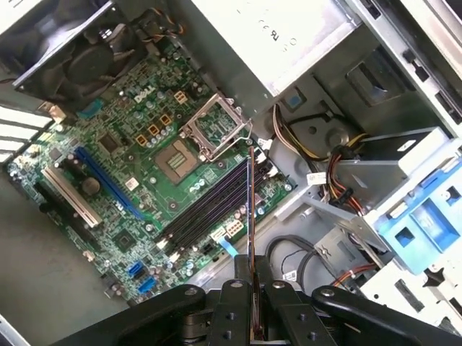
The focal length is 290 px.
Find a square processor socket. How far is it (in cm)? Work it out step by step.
Pixel: (175, 160)
Endpoints: (165, 148), (188, 174)
Size in pixels = sqrt((188 - 165)^2 + (174 - 148)^2) = 35 px
Physical size ≈ 4.0 cm
Distance = focal length * physical size / size in pixels = 290 * 4.0 / 35 = 33.1 cm
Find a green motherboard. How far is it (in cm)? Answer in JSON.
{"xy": [127, 132], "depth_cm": 33.4}
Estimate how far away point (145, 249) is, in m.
0.34
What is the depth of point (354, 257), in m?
0.31
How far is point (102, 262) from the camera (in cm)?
33.9
